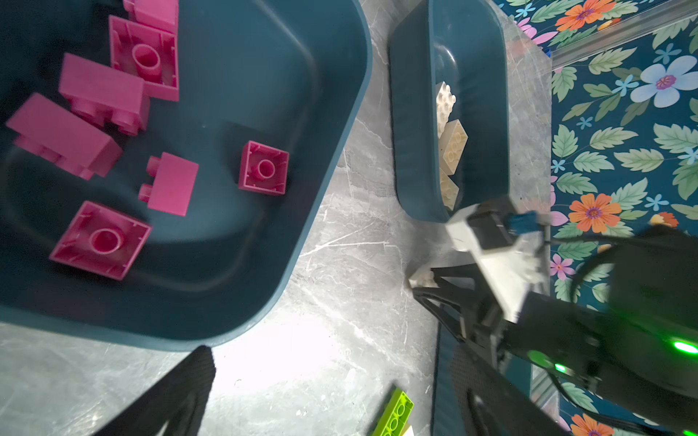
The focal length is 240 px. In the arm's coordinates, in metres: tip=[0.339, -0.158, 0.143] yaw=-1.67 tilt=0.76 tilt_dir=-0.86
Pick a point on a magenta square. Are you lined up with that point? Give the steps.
Magenta square: at (103, 239)
Spot straight below the gripper: (247, 295)
Gap right in the picture ≈ -0.086 m
Gap up in the picture ≈ 0.044 m
Picture right, in the arm's axes = (cos(yaw), sin(yaw)) = (cos(-1.67), sin(-1.67)) = (-0.099, -0.995)
Picture up, in the arm's axes = (-sin(yaw), cos(yaw)) = (0.995, -0.099)
Move = gap right · picture right + gap up · picture up = -0.086 · (-0.099, -0.995) + 0.044 · (0.995, -0.099) = (0.052, 0.081) m
Target = tip + move = (0.339, -0.158) + (0.052, 0.081) = (0.391, -0.077) m
Distance to move = √(0.052² + 0.081²) = 0.096 m
Lined up (within 0.02 m)? 0.096 ≥ 0.02, so no
